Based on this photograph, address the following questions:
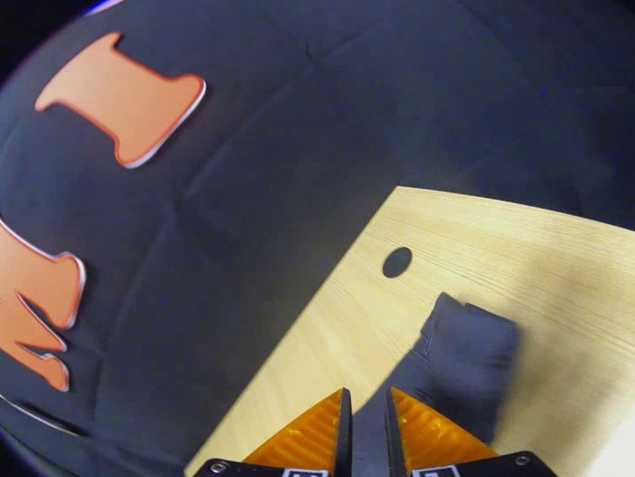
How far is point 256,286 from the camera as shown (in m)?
0.440

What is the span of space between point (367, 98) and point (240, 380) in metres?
0.619

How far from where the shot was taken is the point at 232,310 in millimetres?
434

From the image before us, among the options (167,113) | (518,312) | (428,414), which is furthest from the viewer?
(167,113)

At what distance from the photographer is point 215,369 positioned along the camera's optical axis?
17.77 inches

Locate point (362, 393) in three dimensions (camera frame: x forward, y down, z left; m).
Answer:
(0.289, 0.209, -0.048)

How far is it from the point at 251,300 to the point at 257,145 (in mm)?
269

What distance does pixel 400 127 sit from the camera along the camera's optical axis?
0.437 metres

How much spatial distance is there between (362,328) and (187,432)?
1.755ft

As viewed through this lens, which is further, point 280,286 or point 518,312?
point 280,286

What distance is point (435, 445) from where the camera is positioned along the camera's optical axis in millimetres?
68

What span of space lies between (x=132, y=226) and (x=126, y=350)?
0.778ft

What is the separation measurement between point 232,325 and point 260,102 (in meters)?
0.393

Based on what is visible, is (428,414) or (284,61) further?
(284,61)

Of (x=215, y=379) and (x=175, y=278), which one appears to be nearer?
(x=175, y=278)

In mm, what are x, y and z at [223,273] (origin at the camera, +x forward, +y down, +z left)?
(406, 55, 141)

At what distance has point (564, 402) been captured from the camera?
11.1cm

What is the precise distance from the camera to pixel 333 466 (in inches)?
2.47

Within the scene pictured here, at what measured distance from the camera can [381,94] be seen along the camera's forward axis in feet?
1.327

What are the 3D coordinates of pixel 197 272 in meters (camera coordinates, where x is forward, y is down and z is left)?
(0.387, 0.051, 0.177)

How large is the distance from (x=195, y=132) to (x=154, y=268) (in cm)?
21.4

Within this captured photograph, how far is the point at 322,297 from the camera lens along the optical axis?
1.574 feet

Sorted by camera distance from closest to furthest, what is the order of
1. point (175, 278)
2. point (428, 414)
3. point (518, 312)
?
point (428, 414) → point (518, 312) → point (175, 278)
